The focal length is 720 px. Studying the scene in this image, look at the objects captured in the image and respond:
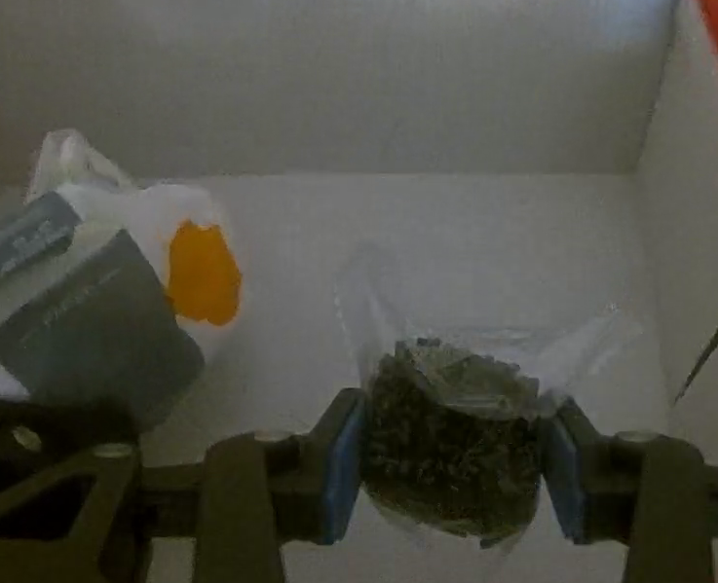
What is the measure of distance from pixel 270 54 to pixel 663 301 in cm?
15.6

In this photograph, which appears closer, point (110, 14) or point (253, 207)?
point (110, 14)

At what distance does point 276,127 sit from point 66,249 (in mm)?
118

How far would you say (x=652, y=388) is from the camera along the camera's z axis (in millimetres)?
225

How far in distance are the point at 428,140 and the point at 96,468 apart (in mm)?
203

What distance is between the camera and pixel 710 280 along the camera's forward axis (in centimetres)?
18.5

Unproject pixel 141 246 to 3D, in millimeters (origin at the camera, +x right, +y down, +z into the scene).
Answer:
(-56, -11, 180)

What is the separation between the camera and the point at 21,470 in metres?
0.128

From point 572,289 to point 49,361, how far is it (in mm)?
174

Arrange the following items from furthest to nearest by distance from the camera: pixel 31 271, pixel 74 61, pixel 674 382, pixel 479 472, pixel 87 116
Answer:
1. pixel 87 116
2. pixel 74 61
3. pixel 674 382
4. pixel 31 271
5. pixel 479 472

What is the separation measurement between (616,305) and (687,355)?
4.4 centimetres

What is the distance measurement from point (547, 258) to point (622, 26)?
0.087m

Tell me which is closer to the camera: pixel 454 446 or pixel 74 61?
pixel 454 446

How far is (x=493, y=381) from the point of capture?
0.133 m

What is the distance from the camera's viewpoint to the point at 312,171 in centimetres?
28.4

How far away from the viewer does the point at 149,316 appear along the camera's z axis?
179mm

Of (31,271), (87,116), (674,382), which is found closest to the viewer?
(31,271)

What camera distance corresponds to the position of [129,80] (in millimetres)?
248

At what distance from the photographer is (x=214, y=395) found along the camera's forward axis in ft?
0.788

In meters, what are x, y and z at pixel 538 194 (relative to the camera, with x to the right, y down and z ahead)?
(0.068, -0.037, 0.271)

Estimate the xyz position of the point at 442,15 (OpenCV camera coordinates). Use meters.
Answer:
(0.025, -0.088, 0.219)

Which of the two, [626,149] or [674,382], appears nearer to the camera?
[674,382]

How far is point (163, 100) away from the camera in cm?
25.6
